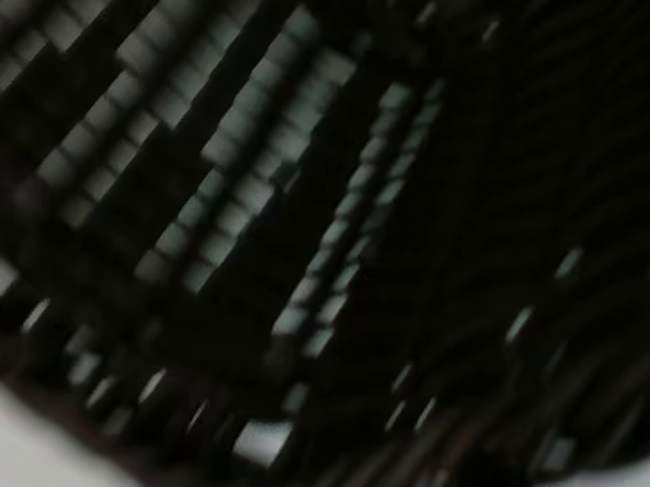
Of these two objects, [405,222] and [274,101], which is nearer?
[405,222]

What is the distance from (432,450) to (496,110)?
6.7 cm

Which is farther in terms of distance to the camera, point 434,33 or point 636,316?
point 434,33

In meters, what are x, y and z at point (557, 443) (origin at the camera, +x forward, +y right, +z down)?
(0.137, 0.030, 0.025)

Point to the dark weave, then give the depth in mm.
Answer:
[360, 149], 220 mm

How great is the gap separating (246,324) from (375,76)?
0.061 meters

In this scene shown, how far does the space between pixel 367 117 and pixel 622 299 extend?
9.5 cm

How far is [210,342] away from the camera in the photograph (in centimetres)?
20.3

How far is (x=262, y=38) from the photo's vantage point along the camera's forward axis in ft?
0.746

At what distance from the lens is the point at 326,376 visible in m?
0.188

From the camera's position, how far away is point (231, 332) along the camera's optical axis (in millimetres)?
205

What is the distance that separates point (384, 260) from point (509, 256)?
0.035 metres

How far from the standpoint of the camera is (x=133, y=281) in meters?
0.207

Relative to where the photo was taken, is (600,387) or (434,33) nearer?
(600,387)

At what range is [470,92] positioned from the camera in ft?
0.668

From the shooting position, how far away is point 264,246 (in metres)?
0.213

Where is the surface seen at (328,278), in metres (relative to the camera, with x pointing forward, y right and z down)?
(0.206, 0.001, 0.007)

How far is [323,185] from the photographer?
8.57 inches
